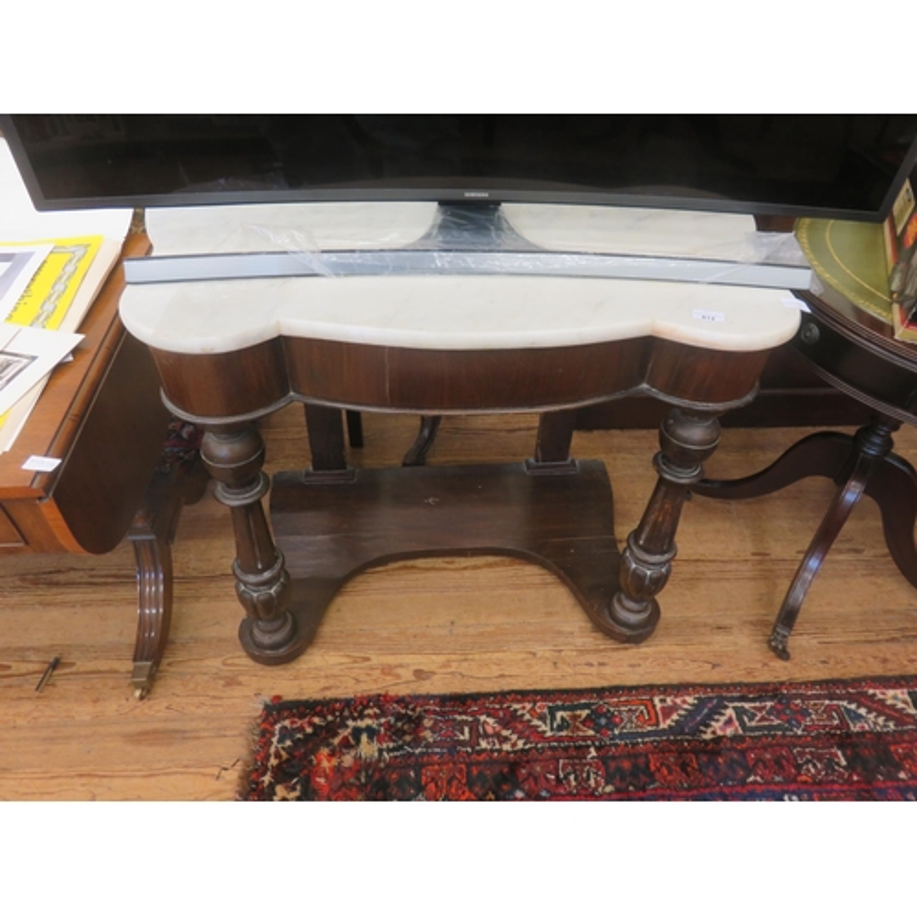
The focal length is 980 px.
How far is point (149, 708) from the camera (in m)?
2.03
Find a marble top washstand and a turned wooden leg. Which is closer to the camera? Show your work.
Marble top washstand: pixel (452, 375), depth ≈ 152.8 cm
Turned wooden leg: pixel (252, 540), depth ≈ 182.5 cm
Depths: 152.8 < 182.5
Closer: marble top washstand
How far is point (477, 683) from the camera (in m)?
2.09
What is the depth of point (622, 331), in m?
1.49
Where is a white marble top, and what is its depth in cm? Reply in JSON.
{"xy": [430, 292], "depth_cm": 152.4}
